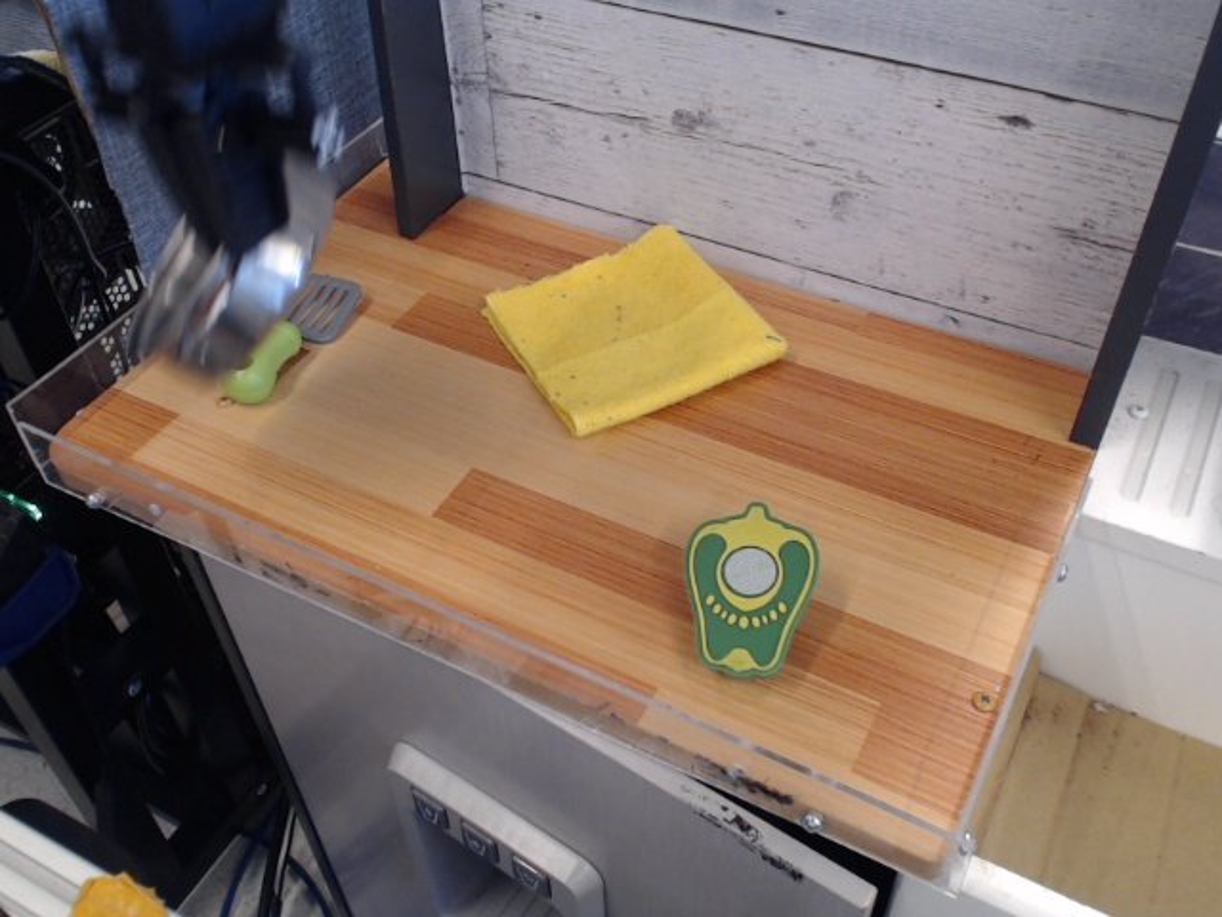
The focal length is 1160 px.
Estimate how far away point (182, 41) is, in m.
0.329
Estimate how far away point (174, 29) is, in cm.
32.7
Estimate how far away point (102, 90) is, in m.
0.373
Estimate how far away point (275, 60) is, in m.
0.321
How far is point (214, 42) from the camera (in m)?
0.338
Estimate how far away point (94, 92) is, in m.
0.375
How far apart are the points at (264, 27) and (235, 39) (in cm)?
1.0
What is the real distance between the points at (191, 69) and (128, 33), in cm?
2.3
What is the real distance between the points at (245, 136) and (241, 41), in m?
0.027
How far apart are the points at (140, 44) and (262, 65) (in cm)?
4.4
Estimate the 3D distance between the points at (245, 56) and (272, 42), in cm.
1.0
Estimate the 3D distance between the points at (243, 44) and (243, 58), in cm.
1.1
